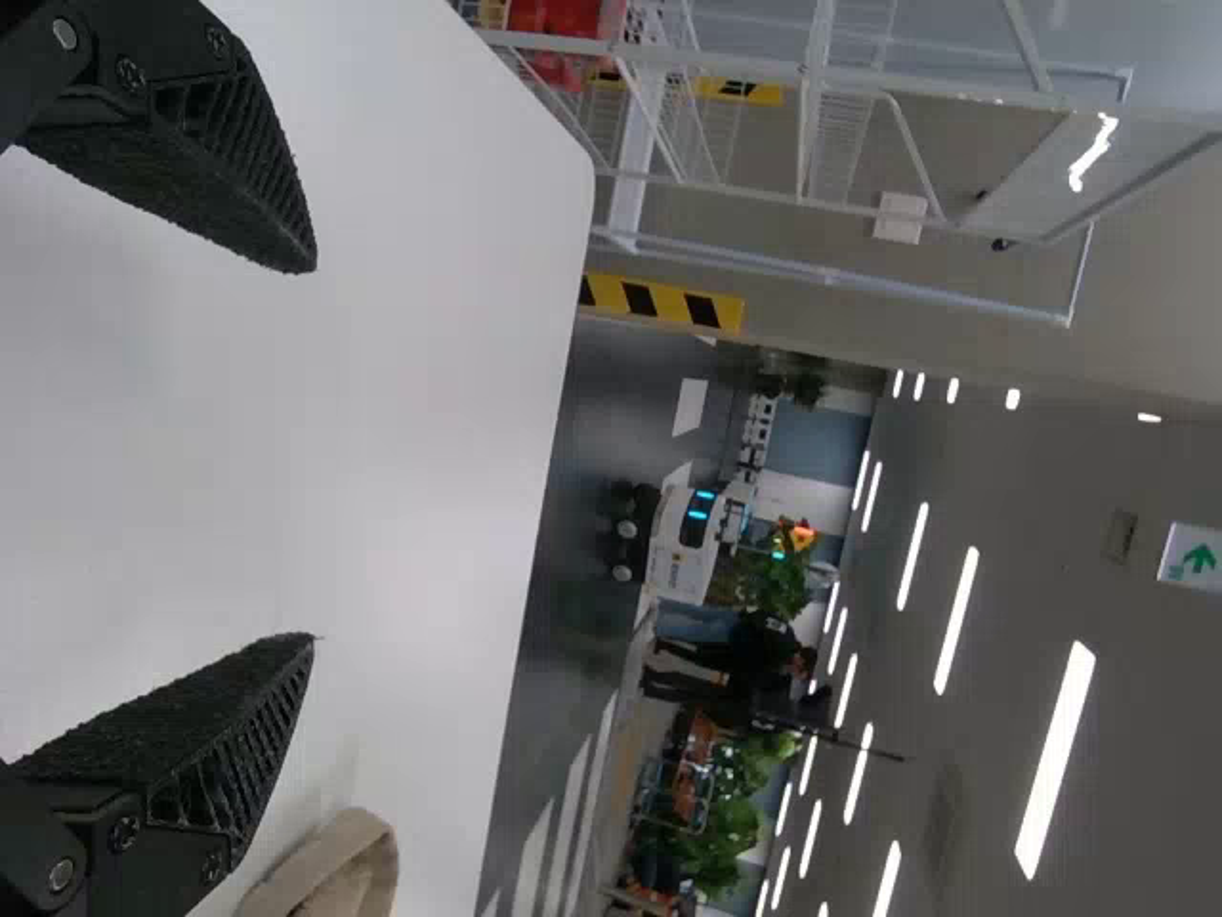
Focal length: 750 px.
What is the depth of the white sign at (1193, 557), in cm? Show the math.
Real size ≈ 22.5 cm
Edges: (1188, 587), (1200, 527)
Size in the image = sqrt((1200 - 1188)^2 + (587 - 527)^2) = 61 px
Depth = focal length * real size / size in the image = 750 * 22.5 / 61 = 276.6 cm
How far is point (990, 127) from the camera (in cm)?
193.7
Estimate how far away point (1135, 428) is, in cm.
379.9
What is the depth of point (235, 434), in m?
0.267
